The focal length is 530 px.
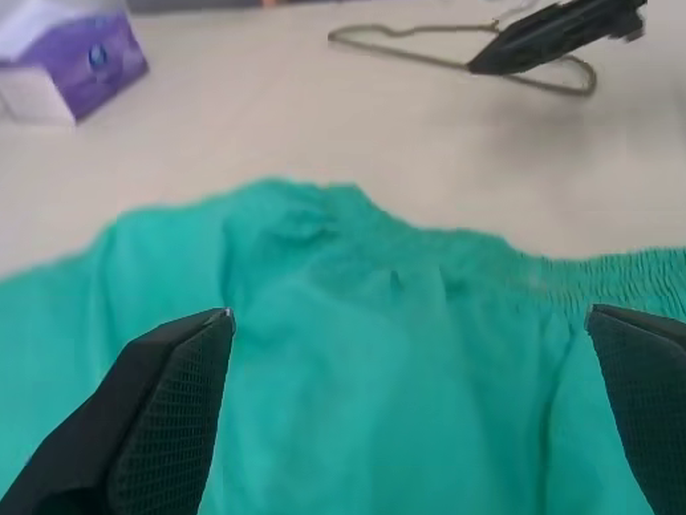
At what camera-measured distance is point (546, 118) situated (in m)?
0.359

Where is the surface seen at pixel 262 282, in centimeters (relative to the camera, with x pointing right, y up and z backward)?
(-4.2, -1.3, -27.6)

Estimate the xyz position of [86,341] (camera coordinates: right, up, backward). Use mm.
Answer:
(-128, -43, -266)

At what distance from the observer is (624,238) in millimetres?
258

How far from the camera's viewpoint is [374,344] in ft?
0.680

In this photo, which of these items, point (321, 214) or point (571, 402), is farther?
point (321, 214)

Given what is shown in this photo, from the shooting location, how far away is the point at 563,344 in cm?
21.0

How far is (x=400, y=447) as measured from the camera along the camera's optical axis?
175 millimetres

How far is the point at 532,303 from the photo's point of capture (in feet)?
0.744

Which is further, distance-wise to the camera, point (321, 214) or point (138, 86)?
point (138, 86)

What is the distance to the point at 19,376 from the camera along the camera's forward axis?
257 mm

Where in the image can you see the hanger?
(445, 61)

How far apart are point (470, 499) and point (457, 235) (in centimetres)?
14.8

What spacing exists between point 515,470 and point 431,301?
3.10 inches

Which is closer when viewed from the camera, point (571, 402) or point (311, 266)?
point (571, 402)

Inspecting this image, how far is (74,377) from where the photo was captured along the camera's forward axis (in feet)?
0.818

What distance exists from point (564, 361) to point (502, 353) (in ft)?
0.087

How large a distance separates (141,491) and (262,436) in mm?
138
